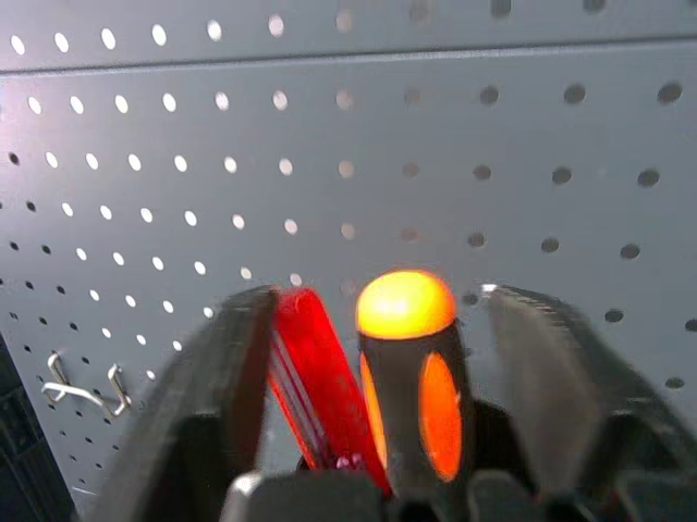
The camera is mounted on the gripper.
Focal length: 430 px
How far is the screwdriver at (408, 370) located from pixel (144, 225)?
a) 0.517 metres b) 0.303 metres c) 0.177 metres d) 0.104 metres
c

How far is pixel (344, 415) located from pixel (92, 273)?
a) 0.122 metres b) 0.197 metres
b

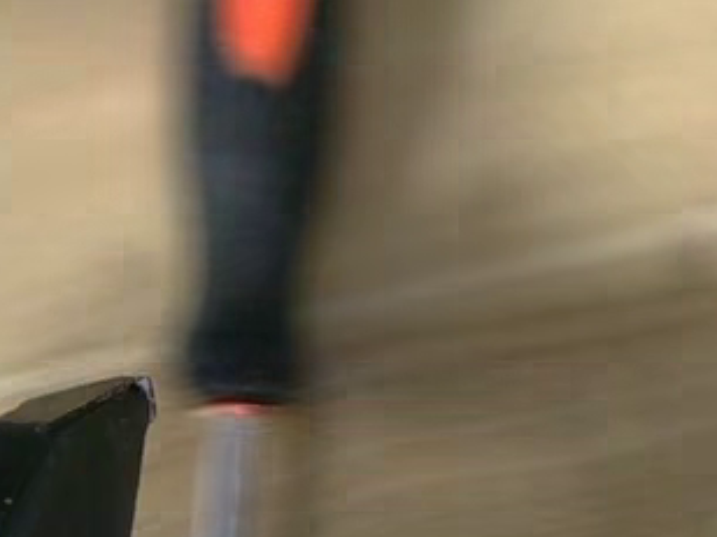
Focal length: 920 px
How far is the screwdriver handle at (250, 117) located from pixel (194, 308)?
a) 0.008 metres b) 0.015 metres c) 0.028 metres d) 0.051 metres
c

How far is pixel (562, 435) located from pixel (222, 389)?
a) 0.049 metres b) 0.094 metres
a

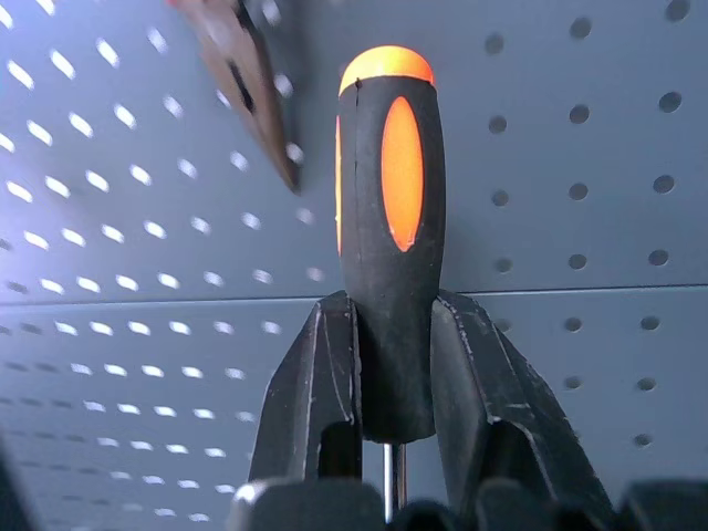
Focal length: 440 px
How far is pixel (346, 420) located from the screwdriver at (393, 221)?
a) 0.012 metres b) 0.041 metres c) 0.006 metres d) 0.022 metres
b

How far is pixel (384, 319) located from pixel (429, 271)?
0.014 metres

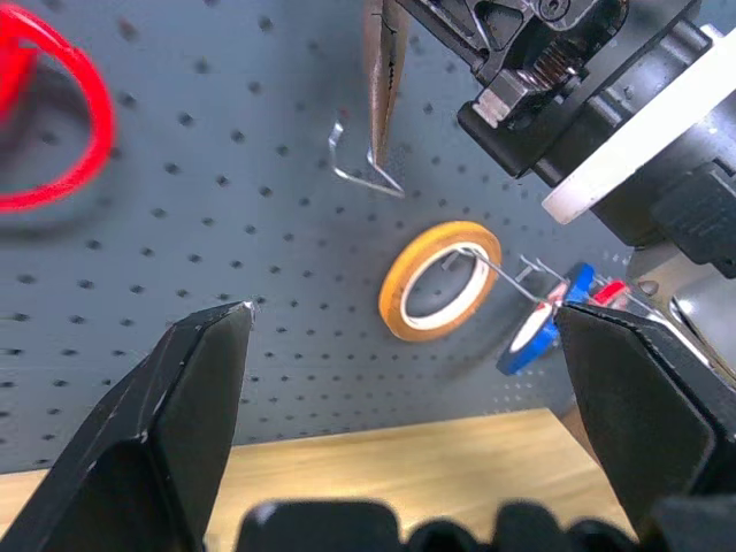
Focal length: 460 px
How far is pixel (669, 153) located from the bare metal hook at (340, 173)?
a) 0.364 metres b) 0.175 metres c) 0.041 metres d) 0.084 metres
b

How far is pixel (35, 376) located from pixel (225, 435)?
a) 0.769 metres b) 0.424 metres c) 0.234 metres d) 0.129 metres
c

